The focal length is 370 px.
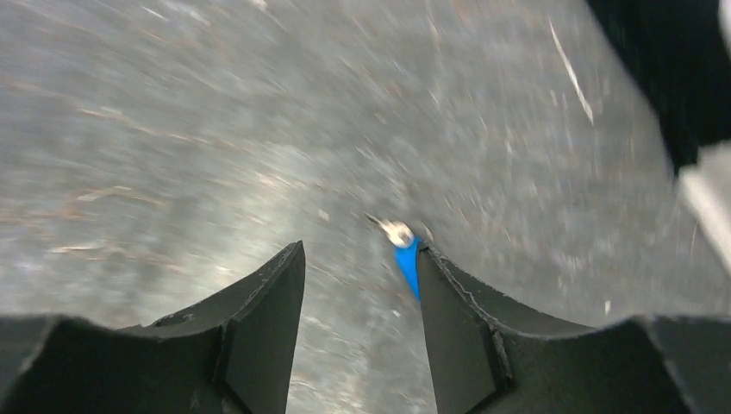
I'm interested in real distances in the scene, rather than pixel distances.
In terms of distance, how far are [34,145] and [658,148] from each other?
0.424m

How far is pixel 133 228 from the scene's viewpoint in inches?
10.02

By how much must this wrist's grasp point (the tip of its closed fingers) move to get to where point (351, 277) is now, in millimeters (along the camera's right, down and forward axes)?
(-7, 28, 95)

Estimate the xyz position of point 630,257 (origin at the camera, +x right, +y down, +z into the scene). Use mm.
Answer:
(170, 31, 235)

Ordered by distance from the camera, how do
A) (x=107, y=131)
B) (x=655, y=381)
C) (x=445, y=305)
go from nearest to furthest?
1. (x=655, y=381)
2. (x=445, y=305)
3. (x=107, y=131)

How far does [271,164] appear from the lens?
25.2 centimetres

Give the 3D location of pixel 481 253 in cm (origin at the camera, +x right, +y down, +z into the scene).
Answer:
(7.6, 2.9, 24.0)

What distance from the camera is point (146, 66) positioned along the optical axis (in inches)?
10.27

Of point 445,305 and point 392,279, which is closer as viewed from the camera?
point 445,305

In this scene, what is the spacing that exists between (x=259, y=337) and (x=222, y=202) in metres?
0.186

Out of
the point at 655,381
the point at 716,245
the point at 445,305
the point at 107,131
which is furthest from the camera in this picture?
the point at 107,131

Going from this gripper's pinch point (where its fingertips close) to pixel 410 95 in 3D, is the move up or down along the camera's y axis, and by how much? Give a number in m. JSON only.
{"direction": "up", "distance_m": 0.092}

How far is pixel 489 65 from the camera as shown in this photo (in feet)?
0.810

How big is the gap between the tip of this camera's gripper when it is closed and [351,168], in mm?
108

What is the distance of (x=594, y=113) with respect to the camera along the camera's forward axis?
0.241 m

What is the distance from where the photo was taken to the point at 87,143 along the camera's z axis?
0.260 m

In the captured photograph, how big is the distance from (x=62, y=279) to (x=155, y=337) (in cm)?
28.3

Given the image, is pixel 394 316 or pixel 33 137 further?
pixel 33 137

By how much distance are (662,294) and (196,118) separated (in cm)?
32.6

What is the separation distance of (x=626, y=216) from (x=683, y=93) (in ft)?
0.252

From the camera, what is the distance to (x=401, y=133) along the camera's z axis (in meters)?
0.248

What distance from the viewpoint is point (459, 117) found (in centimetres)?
24.6

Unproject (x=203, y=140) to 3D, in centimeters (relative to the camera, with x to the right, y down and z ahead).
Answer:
(-11.0, -4.7, 25.5)

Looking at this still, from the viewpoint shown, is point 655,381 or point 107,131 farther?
point 107,131

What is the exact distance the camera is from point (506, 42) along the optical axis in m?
0.247

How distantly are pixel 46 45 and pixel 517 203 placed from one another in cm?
34.9

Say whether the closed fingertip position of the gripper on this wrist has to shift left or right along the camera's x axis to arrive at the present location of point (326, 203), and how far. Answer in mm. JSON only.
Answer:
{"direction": "left", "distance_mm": 23}
